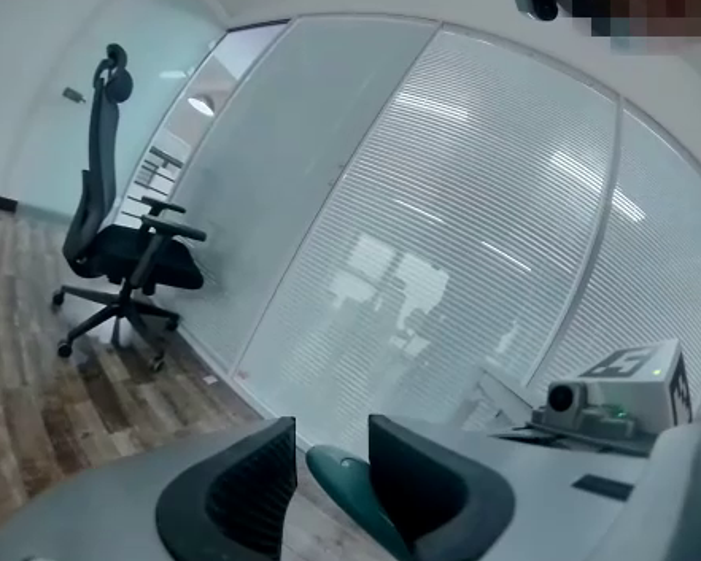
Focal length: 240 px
- Compute the depth of the black office chair seen at x=121, y=240 in camera coordinates. Report lengths in centimetres. Number only.
= 76.6
- Compute the depth of the spot at x=426, y=326 in camera coordinates. Report lengths in centimetres. Number only.
= 87.2
- Compute the depth of the spot at x=267, y=358 in camera coordinates. Report lengths in centimetres. Number only.
= 102.3
- Compute the depth of the spot at x=342, y=261 in camera coordinates. Report lengths in centimetres. Number only.
= 98.7
- Compute the depth of the spot at x=422, y=175 in camera coordinates. Report lengths in centimetres. Number only.
= 94.8
- Compute the depth of the spot at x=264, y=178 in camera coordinates. Report lengths in centimetres. Number only.
= 115.2
- Is the spot at x=426, y=139 in front of the spot at x=131, y=207, as seen from the camera? (yes/no)
= Yes.
